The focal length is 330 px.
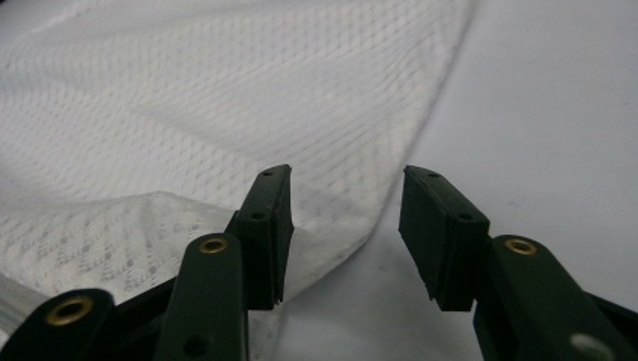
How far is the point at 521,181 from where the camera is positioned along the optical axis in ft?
0.41

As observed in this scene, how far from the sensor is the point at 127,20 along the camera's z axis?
24.2 cm

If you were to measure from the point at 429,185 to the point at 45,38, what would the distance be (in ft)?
0.99

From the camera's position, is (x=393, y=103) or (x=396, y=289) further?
(x=393, y=103)

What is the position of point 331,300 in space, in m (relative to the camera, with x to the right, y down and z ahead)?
(0.005, 0.041, 0.114)

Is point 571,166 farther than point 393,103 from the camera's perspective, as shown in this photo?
No

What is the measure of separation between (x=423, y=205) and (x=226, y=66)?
0.502ft

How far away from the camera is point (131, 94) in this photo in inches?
7.57

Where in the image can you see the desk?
[555, 97]

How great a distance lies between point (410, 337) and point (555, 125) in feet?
0.35

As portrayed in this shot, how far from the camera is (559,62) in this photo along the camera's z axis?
0.15 meters

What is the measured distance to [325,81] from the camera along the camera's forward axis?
17.3cm

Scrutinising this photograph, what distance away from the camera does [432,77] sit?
0.16 m

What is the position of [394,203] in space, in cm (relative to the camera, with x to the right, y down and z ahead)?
(3.1, 0.9, 13.2)

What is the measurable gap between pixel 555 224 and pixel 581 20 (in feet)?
0.40

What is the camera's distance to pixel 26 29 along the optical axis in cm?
25.7

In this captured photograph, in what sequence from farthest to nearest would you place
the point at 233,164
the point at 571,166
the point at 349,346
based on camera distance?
the point at 233,164 > the point at 571,166 > the point at 349,346

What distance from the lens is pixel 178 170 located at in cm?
15.8
